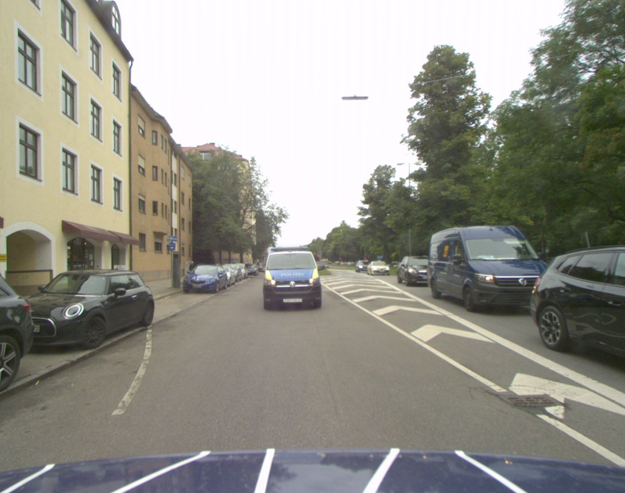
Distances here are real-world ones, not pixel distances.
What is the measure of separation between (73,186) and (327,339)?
14964 millimetres

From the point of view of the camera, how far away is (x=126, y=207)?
2201 centimetres

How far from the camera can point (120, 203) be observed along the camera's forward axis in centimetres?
2140

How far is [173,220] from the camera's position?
33866mm

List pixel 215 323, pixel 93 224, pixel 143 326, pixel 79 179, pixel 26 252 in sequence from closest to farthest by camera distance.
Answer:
pixel 143 326, pixel 215 323, pixel 26 252, pixel 79 179, pixel 93 224

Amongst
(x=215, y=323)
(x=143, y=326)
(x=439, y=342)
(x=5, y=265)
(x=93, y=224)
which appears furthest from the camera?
(x=93, y=224)

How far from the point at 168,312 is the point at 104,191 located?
36.2 ft

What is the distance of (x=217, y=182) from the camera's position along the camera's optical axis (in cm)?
5033

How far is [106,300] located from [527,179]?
19.4m

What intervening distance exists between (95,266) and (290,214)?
37.7 meters

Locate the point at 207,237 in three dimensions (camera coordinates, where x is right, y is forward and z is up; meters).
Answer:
(-14.71, 49.51, 1.30)

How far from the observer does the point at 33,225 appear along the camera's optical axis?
12.8 m

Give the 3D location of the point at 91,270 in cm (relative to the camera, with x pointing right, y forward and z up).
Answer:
(-1185, 1833, -125)

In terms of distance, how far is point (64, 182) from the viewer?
1558 centimetres

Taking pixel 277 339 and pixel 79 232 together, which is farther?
pixel 79 232

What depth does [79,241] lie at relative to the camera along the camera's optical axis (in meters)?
17.5

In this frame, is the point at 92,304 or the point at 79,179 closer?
the point at 92,304

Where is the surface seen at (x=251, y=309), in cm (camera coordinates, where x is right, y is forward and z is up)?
(-221, 1274, -223)

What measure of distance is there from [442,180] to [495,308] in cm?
2761

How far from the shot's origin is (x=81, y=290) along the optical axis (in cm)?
800

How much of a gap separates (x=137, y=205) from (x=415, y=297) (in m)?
18.9

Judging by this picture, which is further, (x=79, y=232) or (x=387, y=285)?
(x=387, y=285)

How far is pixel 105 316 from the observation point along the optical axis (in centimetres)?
673
